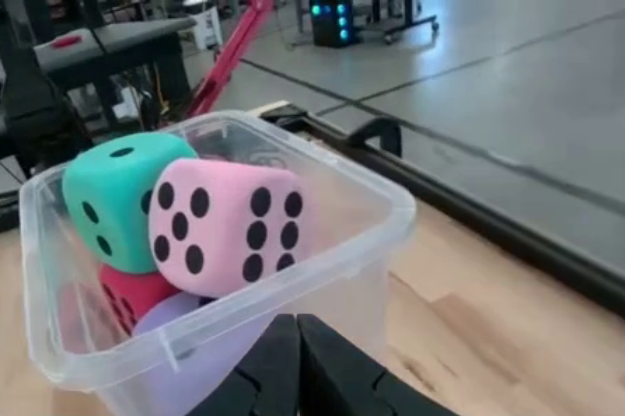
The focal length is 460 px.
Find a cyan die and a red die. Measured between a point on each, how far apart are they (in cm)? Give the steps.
Cyan die: at (110, 175), depth ≈ 29.2 cm
Red die: at (135, 292), depth ≈ 32.9 cm
Difference in the image plane ≈ 7.8 cm
Depth difference = 32.9 - 29.2 = 3.7 cm
Total distance = sqrt(difference in the image plane^2 + depth difference^2) = sqrt(7.8^2 + 3.7^2) = 8.6 cm
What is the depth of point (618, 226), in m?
1.669
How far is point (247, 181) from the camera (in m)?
0.253
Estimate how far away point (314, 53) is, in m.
4.590
